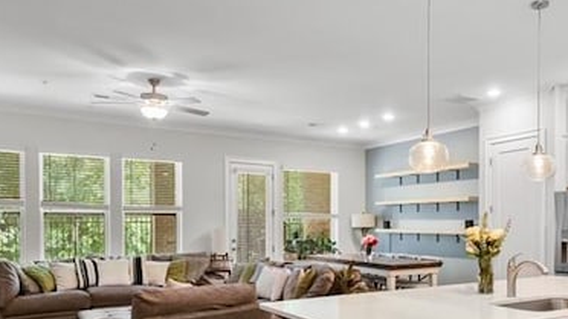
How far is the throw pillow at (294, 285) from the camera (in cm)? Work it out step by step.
Edges: (295, 267), (289, 299)
Physical size ≈ 33.6 cm
Apparent size = √((295 - 289)² + (299 - 267)²) = 33 px
Focal length ≈ 520 px
Depth = focal length × physical size / apparent size = 520 × 33.6 / 33 = 529.5 cm
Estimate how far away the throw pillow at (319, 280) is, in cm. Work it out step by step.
Edges: (331, 267), (304, 296)
Physical size ≈ 36.5 cm
Apparent size = √((331 - 304)² + (296 - 267)²) = 40 px
Depth = focal length × physical size / apparent size = 520 × 36.5 / 40 = 474.5 cm
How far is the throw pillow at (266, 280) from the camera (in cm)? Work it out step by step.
Edges: (265, 266), (265, 300)
Physical size ≈ 38.2 cm
Apparent size = 300 - 266 = 34 px
Depth = focal length × physical size / apparent size = 520 × 38.2 / 34 = 584.2 cm
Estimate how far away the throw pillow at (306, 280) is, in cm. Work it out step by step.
Edges: (312, 265), (294, 298)
Physical size ≈ 35.5 cm
Apparent size = √((312 - 294)² + (298 - 265)²) = 38 px
Depth = focal length × physical size / apparent size = 520 × 35.5 / 38 = 485.8 cm
